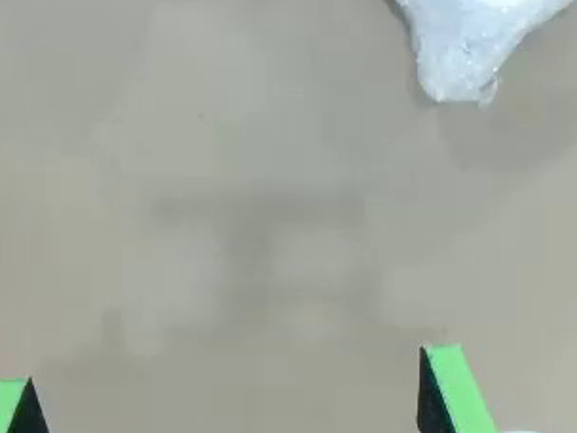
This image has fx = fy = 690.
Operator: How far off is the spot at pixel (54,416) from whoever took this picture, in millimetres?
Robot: 262 millimetres.
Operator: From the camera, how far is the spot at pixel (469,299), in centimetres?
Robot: 27.2 centimetres.
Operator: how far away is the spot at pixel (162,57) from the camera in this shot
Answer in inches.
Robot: 10.8 inches.
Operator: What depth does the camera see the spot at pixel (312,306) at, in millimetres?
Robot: 269 millimetres.
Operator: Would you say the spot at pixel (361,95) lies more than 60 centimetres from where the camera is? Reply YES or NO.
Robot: NO.
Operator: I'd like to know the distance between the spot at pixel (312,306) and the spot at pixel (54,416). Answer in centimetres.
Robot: 11.4 centimetres.
